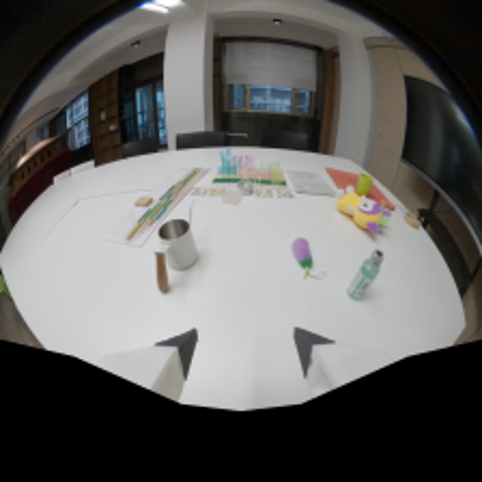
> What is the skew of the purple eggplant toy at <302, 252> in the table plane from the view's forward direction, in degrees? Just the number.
15
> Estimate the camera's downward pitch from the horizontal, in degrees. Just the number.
41
